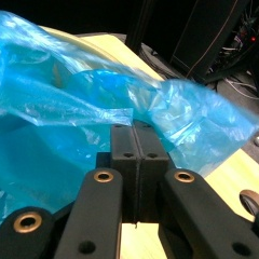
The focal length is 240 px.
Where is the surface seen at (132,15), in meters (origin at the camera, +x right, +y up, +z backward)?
(0.015, 0.706, -1.456)

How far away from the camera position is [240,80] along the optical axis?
199.0 cm

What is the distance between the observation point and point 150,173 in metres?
0.081

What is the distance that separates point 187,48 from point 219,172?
51.76 inches

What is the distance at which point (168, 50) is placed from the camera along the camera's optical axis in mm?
1682

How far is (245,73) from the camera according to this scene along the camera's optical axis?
2.074 metres

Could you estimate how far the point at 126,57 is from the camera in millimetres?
621

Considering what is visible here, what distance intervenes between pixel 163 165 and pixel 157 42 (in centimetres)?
177.1

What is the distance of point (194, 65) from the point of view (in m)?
1.578

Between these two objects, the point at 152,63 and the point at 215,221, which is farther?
the point at 152,63

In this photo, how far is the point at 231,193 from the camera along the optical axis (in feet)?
1.309

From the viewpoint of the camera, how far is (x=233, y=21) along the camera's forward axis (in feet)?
4.489

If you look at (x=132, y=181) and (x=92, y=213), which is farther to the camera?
(x=132, y=181)

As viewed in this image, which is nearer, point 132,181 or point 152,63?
point 132,181

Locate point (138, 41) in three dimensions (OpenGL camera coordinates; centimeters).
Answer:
(5.8, 58.3, -156.5)

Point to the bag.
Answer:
(120,116)

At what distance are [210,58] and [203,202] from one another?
5.331 feet

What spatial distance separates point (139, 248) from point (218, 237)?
27.8 cm
